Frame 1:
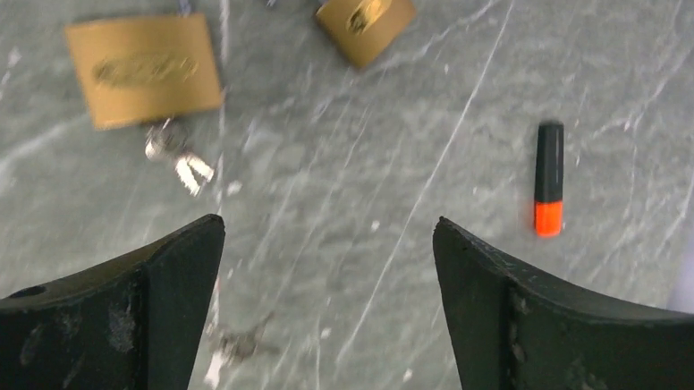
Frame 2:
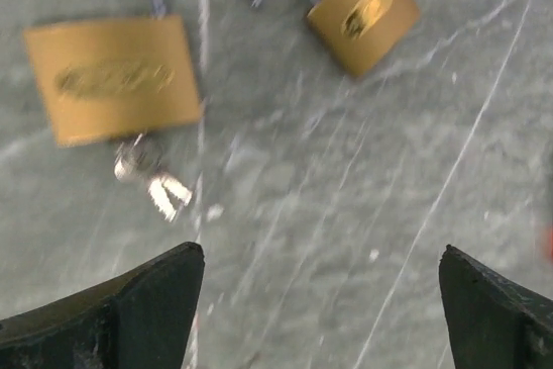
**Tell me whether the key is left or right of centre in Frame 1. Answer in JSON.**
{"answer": "left"}

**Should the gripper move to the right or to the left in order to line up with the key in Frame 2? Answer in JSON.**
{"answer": "left"}

